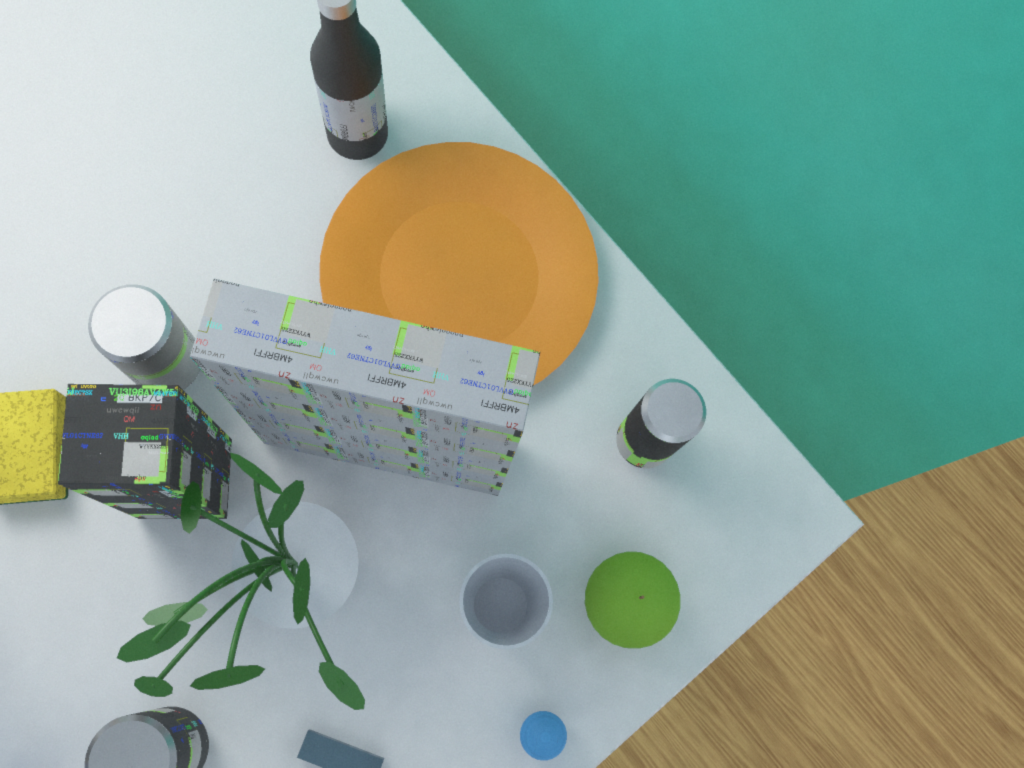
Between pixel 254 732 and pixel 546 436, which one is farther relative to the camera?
pixel 546 436

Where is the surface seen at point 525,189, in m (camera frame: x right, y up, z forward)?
(0.013, 0.187, 1.021)

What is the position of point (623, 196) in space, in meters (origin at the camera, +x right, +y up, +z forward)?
(0.126, 0.212, 1.204)

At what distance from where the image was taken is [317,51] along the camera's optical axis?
882 millimetres

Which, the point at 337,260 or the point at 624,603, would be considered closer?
the point at 624,603

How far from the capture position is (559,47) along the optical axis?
1.095 m

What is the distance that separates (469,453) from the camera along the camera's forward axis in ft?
2.584

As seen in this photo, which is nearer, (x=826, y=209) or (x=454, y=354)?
(x=454, y=354)

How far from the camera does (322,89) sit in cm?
91.6

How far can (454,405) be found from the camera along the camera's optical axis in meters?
0.674

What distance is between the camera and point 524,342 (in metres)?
0.989

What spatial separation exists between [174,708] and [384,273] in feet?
1.387

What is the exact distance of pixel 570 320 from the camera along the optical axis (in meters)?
0.990

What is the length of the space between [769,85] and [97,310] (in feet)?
1.854

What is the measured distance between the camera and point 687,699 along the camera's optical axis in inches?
61.35

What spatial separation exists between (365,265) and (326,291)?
4.7 cm

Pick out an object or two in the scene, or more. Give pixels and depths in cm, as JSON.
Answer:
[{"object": "can", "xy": [143, 337], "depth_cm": 85.0}, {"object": "ball", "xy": [543, 735], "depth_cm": 87.6}]

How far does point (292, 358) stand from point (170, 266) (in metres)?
0.377
